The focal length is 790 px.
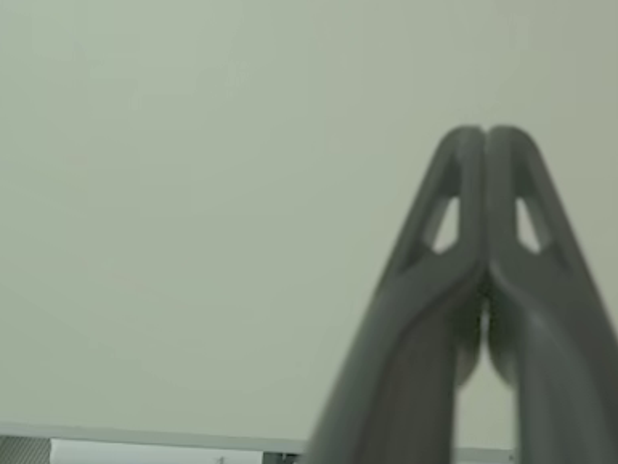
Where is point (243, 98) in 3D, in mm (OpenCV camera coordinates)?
(-65, -134, 810)

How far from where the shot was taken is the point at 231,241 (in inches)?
36.14

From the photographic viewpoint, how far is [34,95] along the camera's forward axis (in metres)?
0.861

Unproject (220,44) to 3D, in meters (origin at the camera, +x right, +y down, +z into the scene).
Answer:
(-0.085, -0.182, 0.781)

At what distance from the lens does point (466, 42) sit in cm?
72.0

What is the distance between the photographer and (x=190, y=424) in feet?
3.612

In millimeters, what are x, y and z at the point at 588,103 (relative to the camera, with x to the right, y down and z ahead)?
(268, -122, 727)

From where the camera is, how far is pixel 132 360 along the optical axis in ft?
3.466

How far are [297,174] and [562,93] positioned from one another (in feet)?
0.949

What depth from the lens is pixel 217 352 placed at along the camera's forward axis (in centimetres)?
101.8

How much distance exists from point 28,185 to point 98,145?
0.340ft

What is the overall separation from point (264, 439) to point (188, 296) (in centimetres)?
23.3

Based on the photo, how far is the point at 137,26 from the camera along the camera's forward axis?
791mm

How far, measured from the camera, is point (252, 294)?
95.6 centimetres

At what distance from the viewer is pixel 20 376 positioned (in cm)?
111.4
